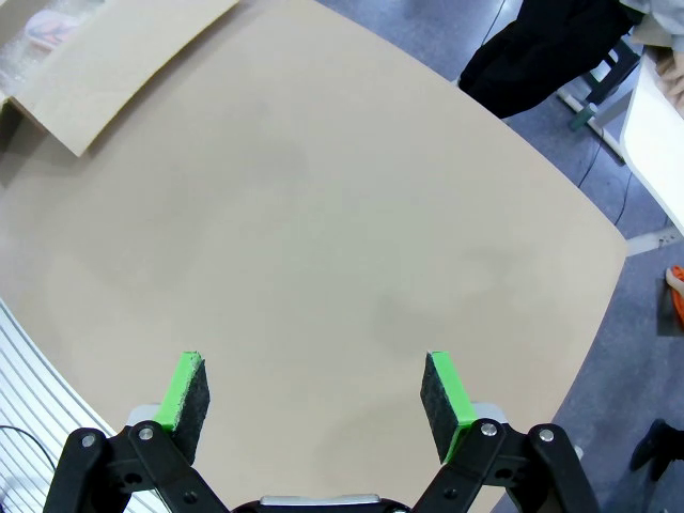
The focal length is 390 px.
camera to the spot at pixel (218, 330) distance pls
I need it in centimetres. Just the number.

38.4

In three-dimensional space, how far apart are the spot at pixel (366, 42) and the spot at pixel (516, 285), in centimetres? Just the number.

37.3

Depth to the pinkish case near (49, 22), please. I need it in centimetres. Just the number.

41.5

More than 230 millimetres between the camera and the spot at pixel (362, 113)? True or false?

true

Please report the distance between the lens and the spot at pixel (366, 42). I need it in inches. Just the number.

18.3

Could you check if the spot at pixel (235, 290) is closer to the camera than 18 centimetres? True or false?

false

